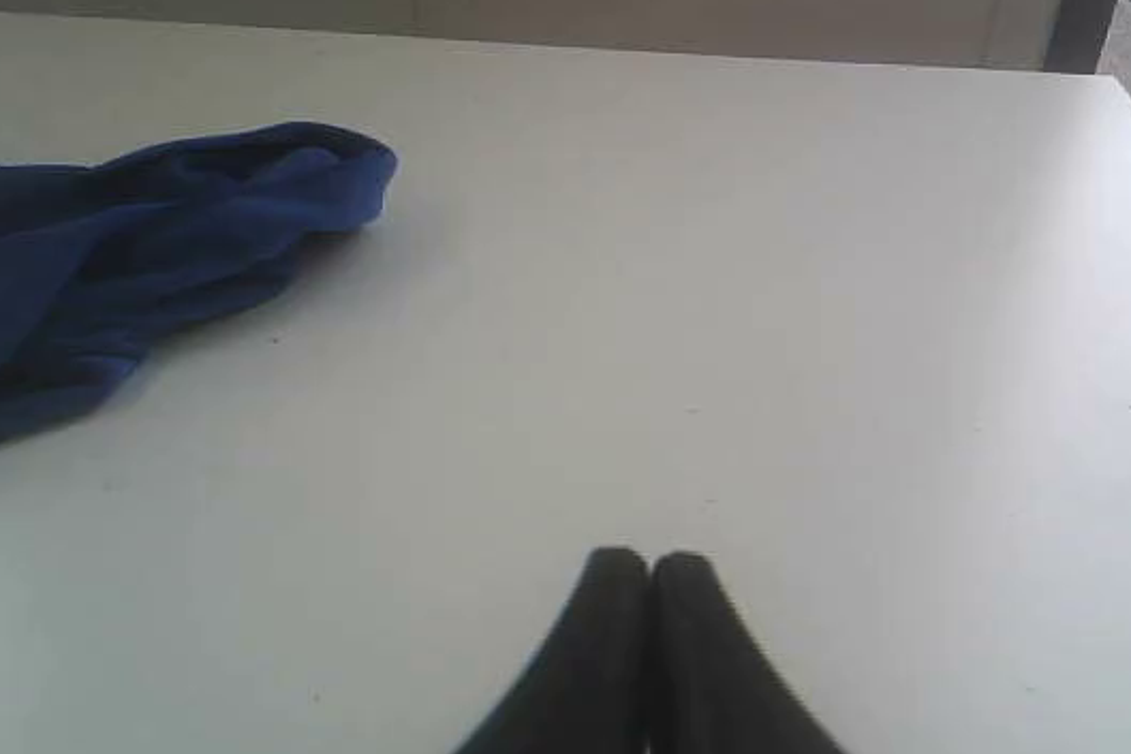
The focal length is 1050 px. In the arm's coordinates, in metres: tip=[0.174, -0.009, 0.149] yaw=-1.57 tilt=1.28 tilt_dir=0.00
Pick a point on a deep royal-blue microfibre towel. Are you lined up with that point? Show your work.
Deep royal-blue microfibre towel: pixel (90, 259)
Where the gripper would land, going straight down: below the picture
Gap right in the picture ≈ -0.218 m
Gap up in the picture ≈ 0.283 m
Picture right, in the arm's axes = (cos(yaw), sin(yaw)) = (cos(-1.57), sin(-1.57)) = (0.001, -1.000)
Picture up, in the arm's axes = (-sin(yaw), cos(yaw)) = (1.000, 0.001)
Move = gap right · picture right + gap up · picture up = -0.218 · (0.001, -1.000) + 0.283 · (1.000, 0.001) = (0.283, 0.218) m
Target = tip + move = (0.174, -0.009) + (0.283, 0.218) = (0.457, 0.209) m
Distance to move = √(0.283² + 0.218²) = 0.357 m
Lined up (within 0.02 m)? 0.357 ≥ 0.02, so no
